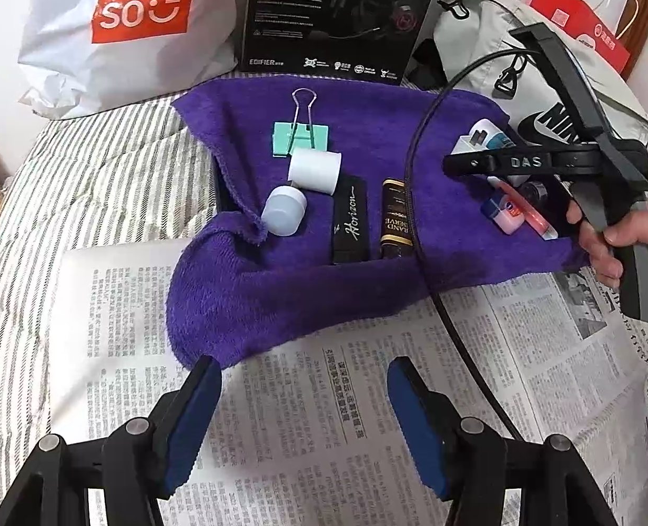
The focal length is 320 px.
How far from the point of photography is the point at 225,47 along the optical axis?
11.37 inches

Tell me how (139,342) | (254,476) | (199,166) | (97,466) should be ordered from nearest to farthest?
(97,466) → (254,476) → (139,342) → (199,166)

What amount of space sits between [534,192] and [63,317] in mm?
386

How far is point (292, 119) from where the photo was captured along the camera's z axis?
0.266 meters

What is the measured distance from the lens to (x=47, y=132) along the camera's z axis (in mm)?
223

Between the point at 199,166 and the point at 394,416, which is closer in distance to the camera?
the point at 394,416

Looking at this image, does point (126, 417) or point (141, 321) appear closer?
point (126, 417)

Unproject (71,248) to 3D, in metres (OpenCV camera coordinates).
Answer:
(-0.162, -0.012, 0.162)

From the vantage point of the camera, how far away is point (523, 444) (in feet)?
0.224

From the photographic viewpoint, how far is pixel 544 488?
0.165 feet

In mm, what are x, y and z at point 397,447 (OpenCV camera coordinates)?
(37, 90, 137)

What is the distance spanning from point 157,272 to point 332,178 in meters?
0.121

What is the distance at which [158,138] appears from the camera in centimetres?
23.6

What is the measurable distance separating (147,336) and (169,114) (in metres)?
0.221

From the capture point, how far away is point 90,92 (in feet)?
0.717

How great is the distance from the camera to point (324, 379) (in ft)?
0.500

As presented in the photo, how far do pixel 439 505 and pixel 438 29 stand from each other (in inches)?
20.54

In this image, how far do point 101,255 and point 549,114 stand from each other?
1.602 ft

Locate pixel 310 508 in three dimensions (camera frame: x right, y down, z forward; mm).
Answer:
(-4, 108, 113)

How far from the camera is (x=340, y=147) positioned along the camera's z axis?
25.6cm

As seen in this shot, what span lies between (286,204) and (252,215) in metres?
0.021

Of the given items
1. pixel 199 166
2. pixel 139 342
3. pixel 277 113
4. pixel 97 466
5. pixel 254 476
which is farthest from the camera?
pixel 277 113

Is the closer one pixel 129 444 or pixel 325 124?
pixel 129 444
